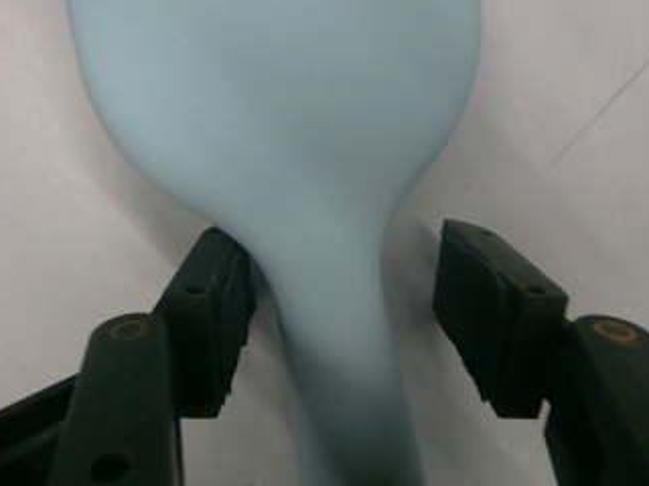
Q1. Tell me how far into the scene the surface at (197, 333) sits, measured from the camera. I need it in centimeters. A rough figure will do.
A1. 7 cm

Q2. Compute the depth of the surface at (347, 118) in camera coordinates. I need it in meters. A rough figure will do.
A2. 0.08 m

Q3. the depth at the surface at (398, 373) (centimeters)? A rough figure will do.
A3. 8 cm

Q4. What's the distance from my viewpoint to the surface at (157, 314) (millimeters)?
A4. 68 mm

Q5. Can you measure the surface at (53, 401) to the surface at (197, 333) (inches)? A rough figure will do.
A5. 1 in

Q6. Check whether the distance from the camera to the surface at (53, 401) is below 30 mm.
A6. no

